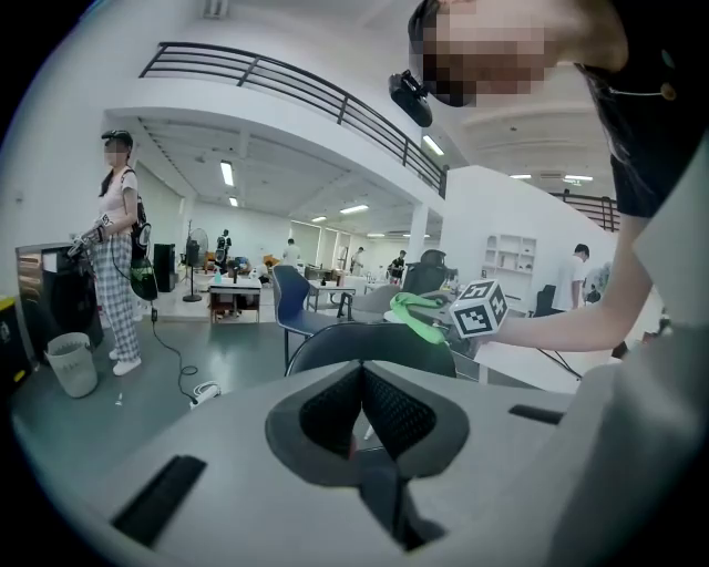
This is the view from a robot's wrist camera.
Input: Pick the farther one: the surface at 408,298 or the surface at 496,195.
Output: the surface at 496,195
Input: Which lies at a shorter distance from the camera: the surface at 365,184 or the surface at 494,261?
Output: the surface at 494,261
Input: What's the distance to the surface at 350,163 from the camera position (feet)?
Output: 7.0ft
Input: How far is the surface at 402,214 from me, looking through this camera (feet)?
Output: 15.3ft
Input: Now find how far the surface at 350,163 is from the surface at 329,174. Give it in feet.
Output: 3.3ft
